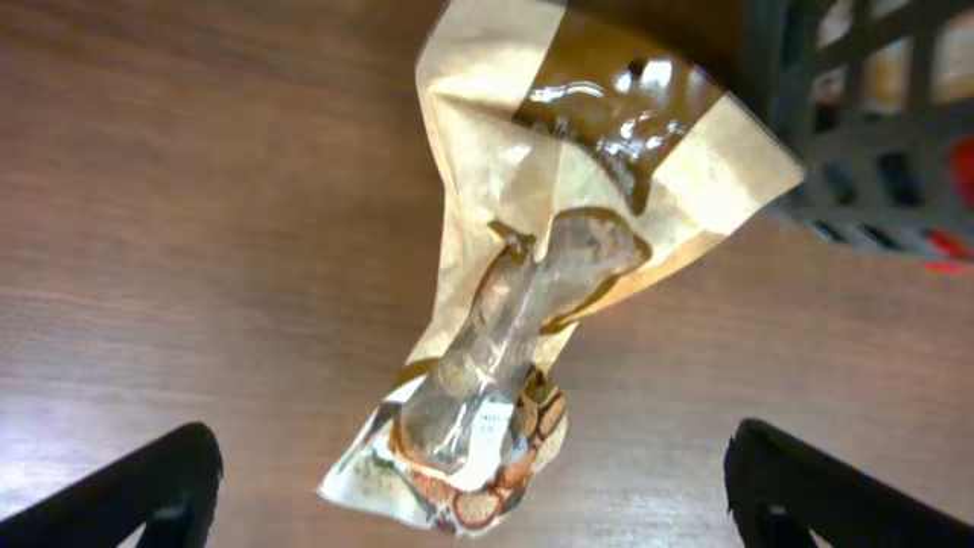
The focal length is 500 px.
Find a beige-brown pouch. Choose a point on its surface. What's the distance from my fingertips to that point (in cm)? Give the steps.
Where the fingertips would meet: at (483, 449), depth ≈ 9.5 cm
Beige-brown pouch: at (611, 165), depth ≈ 19.3 cm
Forward = object depth − fingertip depth = 19.3 − 9.5 = 9.8 cm
Right of the fingertips ≈ 4.9 cm
Down from the fingertips ≈ -7.7 cm
Distance = √(forward² + right² + down²) = √(9.8² + 4.9² + (-7.7)²) = 13.4 cm
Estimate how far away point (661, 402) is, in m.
0.25
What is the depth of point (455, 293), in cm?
19.0
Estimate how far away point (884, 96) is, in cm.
14.2
